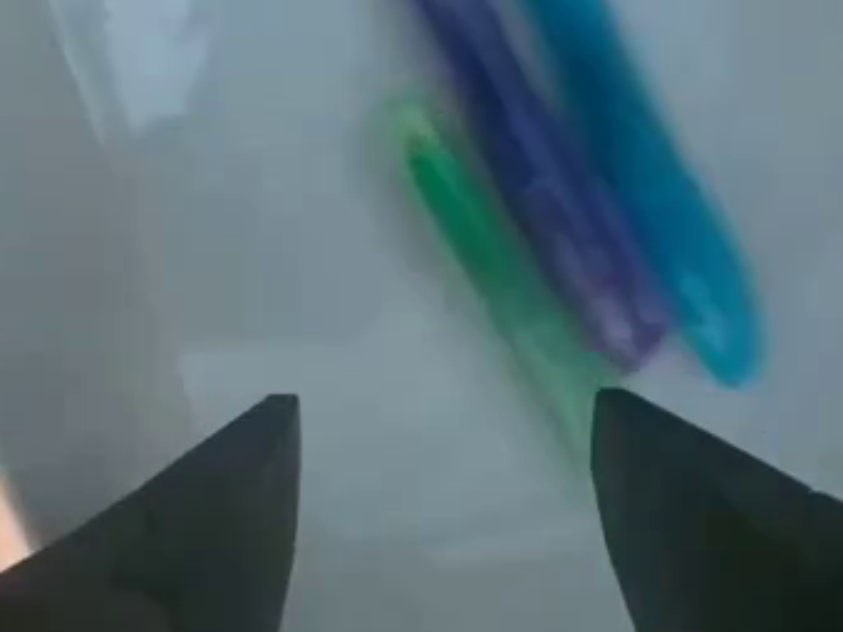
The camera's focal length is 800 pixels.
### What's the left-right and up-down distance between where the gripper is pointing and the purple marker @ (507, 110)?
About 0.9 centimeters to the right and 3.9 centimeters up.

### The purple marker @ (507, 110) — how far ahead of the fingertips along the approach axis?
Still 2.6 centimeters.

